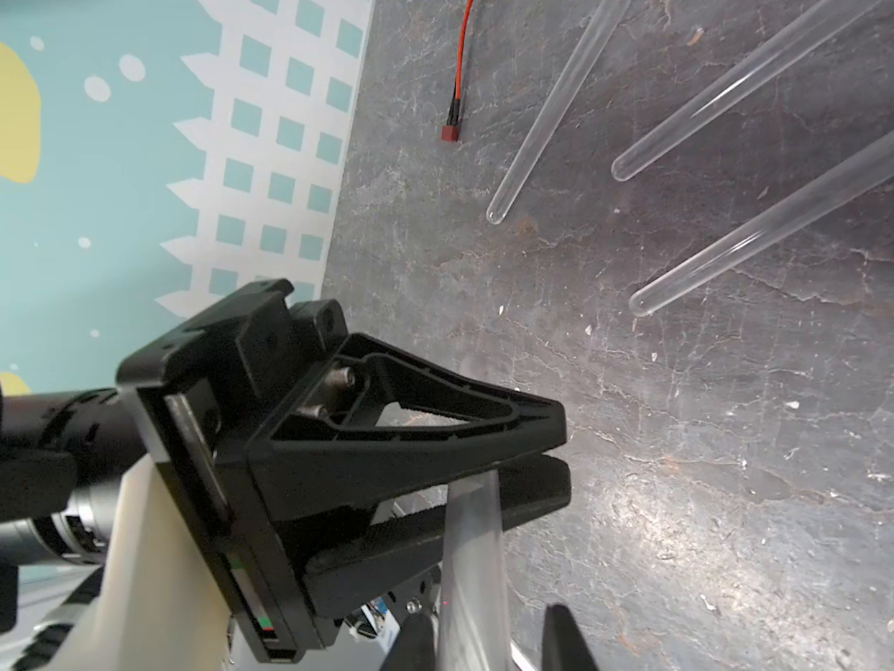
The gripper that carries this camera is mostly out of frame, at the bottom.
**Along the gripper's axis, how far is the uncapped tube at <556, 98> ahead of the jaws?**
12.3 inches

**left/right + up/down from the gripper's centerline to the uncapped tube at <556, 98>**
right 1.9 inches; up 3.9 inches

